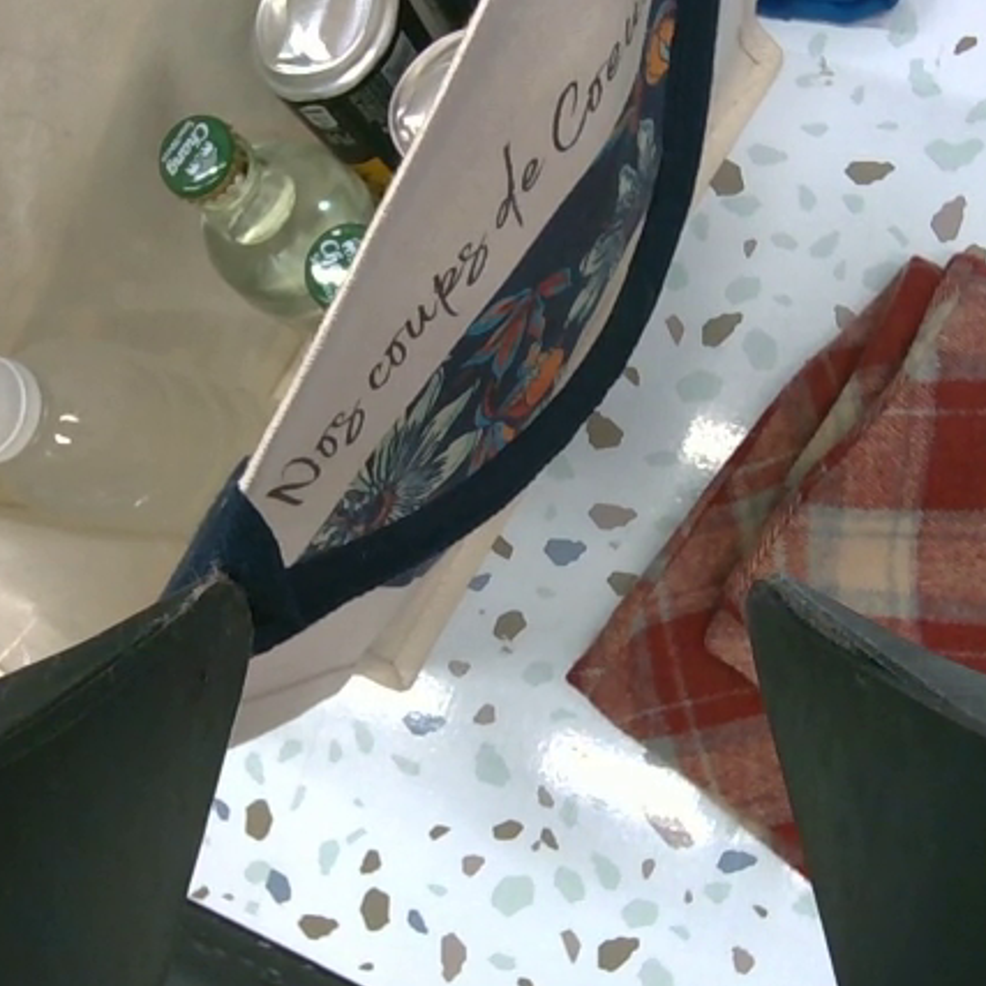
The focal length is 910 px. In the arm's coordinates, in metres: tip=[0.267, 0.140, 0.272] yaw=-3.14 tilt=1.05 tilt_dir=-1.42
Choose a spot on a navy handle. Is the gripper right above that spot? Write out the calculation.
Navy handle: pixel (236, 546)
Going straight down, the gripper lands at: (648, 614)
Gap right in the image ≈ -0.055 m
Gap up in the image ≈ 0.010 m
Image right, in the arm's axes = (cos(yaw), sin(yaw)) = (cos(-3.14), sin(-3.14)) = (-1.000, -0.002)
Image up, in the arm's axes = (-sin(yaw), cos(yaw)) = (0.002, -1.000)
Move = gap right × image right + gap up × image up = -0.055 × (-1.000, -0.002) + 0.010 × (0.002, -1.000) = (0.055, -0.010) m
Goal = tip + move = (0.267, 0.140) + (0.055, -0.010) = (0.322, 0.130) m
Length of the move = √(0.055² + (-0.010)²) = 0.056 m
Lined up (within 0.02 m)? 0.056 ≥ 0.02, so no
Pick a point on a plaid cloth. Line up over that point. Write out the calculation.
Plaid cloth: pixel (964, 472)
Going straight down, the gripper lands at: (648, 614)
Gap right in the image ≈ 0.119 m
Gap up in the image ≈ 0.051 m
Image right, in the arm's axes = (cos(yaw), sin(yaw)) = (cos(-3.14), sin(-3.14)) = (-1.000, -0.002)
Image up, in the arm's axes = (-sin(yaw), cos(yaw)) = (0.002, -1.000)
Move = gap right × image right + gap up × image up = 0.119 × (-1.000, -0.002) + 0.051 × (0.002, -1.000) = (-0.119, -0.051) m
Goal = tip + move = (0.267, 0.140) + (-0.119, -0.051) = (0.148, 0.089) m
Length of the move = √((-0.119)² + (-0.051)²) = 0.129 m
Lined up already (within 0.02 m)? 0.129 ≥ 0.02, so no
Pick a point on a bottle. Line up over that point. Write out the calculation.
Bottle: pixel (266, 199)
Going straight down, the gripper lands at: (648, 614)
Gap right in the image ≈ -0.110 m
Gap up in the image ≈ 0.135 m
Image right, in the arm's axes = (cos(yaw), sin(yaw)) = (cos(-3.14), sin(-3.14)) = (-1.000, -0.002)
Image up, in the arm's axes = (-sin(yaw), cos(yaw)) = (0.002, -1.000)
Move = gap right × image right + gap up × image up = -0.110 × (-1.000, -0.002) + 0.135 × (0.002, -1.000) = (0.110, -0.135) m
Goal = tip + move = (0.267, 0.140) + (0.110, -0.135) = (0.377, 0.005) m
Length of the move = √(0.110² + (-0.135)²) = 0.174 m
Lined up already (within 0.02 m)? 0.174 ≥ 0.02, so no
